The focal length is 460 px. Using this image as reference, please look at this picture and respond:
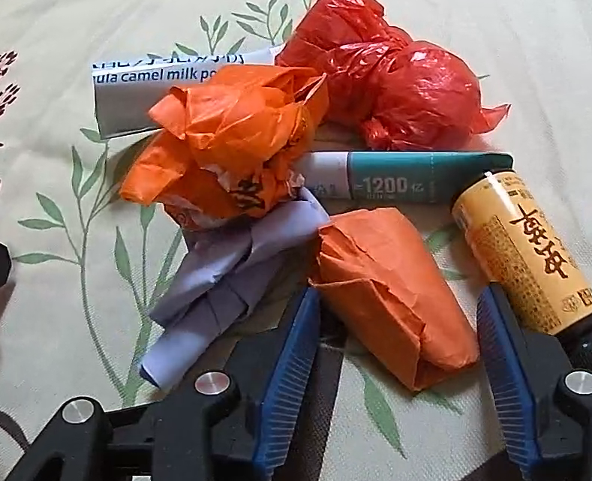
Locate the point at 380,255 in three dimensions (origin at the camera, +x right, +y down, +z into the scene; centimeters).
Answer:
(2.1, 0.4, 11.7)

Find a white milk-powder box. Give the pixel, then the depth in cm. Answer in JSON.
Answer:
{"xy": [151, 88], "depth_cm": 15.5}

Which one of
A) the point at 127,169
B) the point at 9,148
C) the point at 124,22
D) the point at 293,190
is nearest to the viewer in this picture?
the point at 293,190

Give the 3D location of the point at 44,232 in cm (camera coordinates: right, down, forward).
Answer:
(-10.6, 0.0, 17.3)

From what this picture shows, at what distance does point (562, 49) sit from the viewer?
0.18m

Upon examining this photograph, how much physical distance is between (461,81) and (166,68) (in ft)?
0.34

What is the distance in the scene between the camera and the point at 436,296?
0.11 m

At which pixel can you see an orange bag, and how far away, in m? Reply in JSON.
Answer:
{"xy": [233, 140], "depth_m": 0.105}

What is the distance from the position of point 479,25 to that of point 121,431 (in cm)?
21.8

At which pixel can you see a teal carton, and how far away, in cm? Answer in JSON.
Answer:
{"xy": [398, 185], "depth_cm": 13.4}

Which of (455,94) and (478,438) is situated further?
(455,94)

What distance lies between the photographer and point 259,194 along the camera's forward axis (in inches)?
4.50

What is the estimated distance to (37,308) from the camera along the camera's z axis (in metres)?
0.15

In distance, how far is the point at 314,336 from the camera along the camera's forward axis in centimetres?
11.8

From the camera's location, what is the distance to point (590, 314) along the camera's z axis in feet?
0.31

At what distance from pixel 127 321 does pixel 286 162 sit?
0.08 metres

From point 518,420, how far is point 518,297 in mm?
42

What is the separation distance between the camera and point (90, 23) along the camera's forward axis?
0.909ft

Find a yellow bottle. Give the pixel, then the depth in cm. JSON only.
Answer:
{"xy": [530, 253], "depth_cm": 10.6}

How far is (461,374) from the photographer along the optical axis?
115 mm

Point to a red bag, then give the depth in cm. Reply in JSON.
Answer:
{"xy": [391, 73], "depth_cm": 13.9}

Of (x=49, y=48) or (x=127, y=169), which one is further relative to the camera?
(x=49, y=48)

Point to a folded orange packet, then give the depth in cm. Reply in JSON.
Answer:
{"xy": [391, 268], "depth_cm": 11.5}
